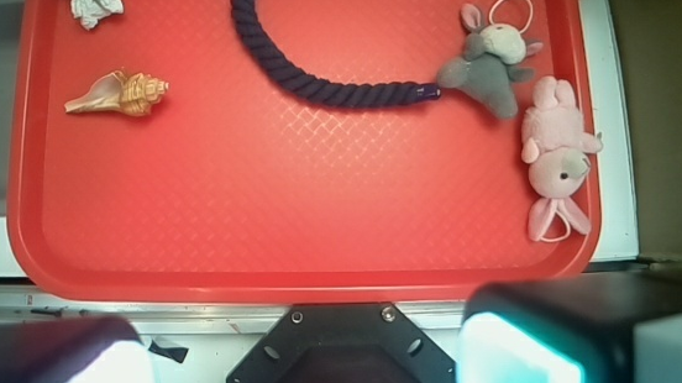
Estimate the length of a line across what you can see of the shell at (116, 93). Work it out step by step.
Physical span: about 2.8 cm
Endpoints: (115, 112), (118, 71)
Span in the image = sqrt((118 - 115)^2 + (112 - 71)^2) = 41 px
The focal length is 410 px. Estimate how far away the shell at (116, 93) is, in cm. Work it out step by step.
Depth = focal length * physical span / span in the image = 410 * 2.8 / 41 = 28.0 cm
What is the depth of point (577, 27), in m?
0.285
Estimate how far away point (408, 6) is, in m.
0.298
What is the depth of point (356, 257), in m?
0.282
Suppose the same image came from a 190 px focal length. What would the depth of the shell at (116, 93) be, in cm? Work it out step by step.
Depth = focal length * physical span / span in the image = 190 * 2.8 / 41 = 13.0 cm
